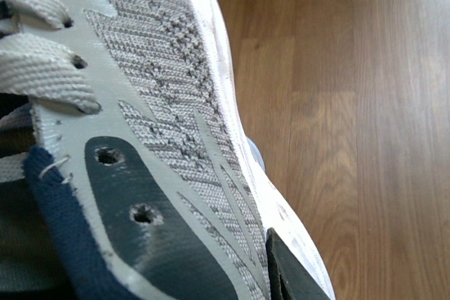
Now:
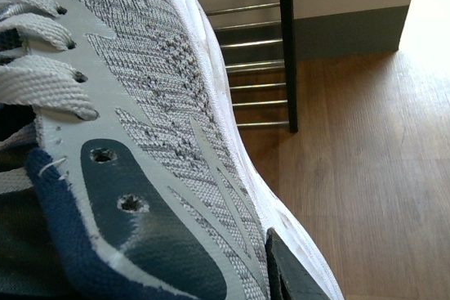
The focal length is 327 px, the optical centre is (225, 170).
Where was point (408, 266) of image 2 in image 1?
[423, 223]
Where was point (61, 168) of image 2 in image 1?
moved
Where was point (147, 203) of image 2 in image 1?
moved
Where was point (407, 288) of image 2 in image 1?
[419, 247]
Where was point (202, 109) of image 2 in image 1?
moved
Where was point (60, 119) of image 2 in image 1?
moved
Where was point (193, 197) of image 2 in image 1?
moved
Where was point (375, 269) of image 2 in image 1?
[384, 225]
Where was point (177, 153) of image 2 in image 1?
moved
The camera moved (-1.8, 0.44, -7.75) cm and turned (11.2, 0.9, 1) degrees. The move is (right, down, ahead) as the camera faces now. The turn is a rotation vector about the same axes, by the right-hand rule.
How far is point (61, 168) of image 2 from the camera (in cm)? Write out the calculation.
In image 1: it moved, so can't triangulate
Depth by eye ≈ 6.0 cm
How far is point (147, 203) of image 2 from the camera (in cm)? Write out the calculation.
In image 1: it moved, so can't triangulate
Depth by eye ≈ 6.1 cm
